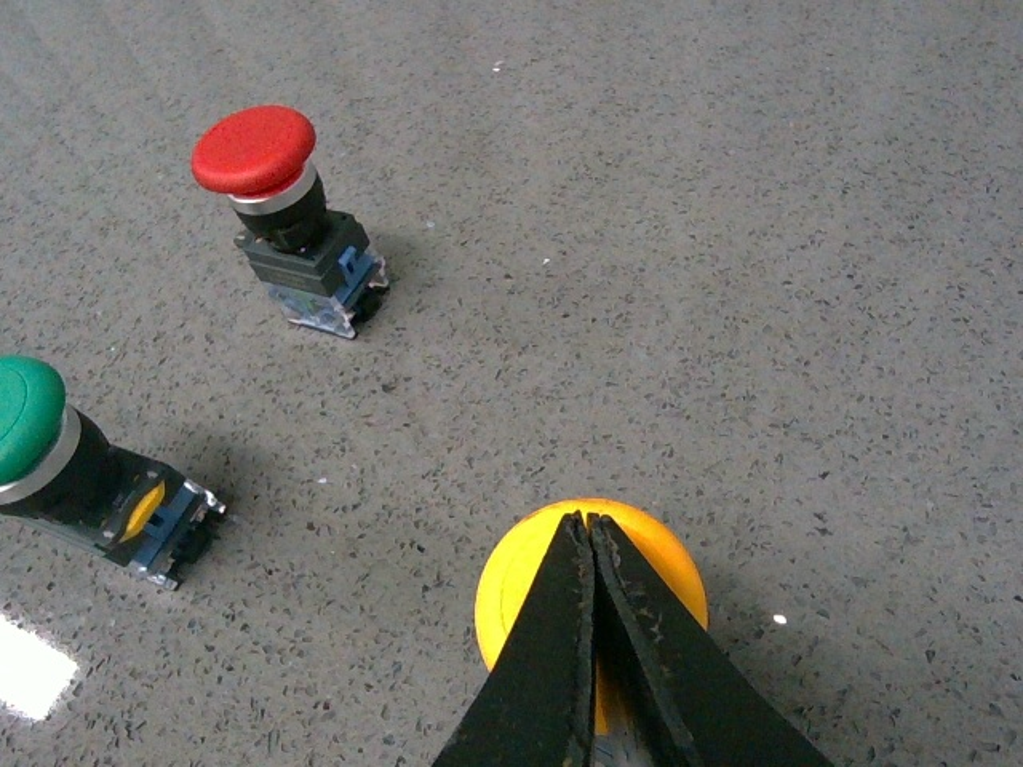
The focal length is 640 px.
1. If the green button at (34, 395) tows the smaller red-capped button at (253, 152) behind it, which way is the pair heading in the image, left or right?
left
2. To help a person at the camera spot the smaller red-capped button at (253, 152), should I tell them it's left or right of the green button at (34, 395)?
right
